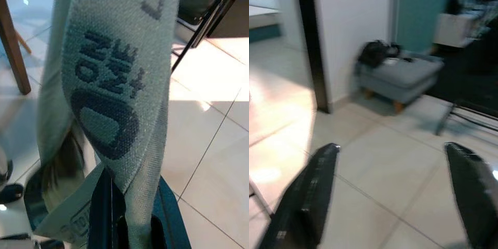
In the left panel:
The spot at pixel column 232, row 204 is how far from the camera? In cm, please. 89.9 centimetres
Taking depth into account, what's the distance between the spot at pixel column 211, row 153 and the printed waistband seen at column 114, row 103? In cm, please. 102.6 centimetres
What's the distance to the printed waistband seen at column 114, row 103 from the camera position? In cm, please. 6.0 centimetres
Give me the direct distance from the spot at pixel column 7, row 55 to the spot at pixel column 232, row 204. In cm, please. 107.6 centimetres
Depth-wise, which is further back, the spot at pixel column 121, row 137 or the spot at pixel column 211, row 153? the spot at pixel column 211, row 153
Is the gap between the camera and the spot at pixel column 89, row 103 smaller than 16 centimetres? Write 1 for yes and 0 for no. 1
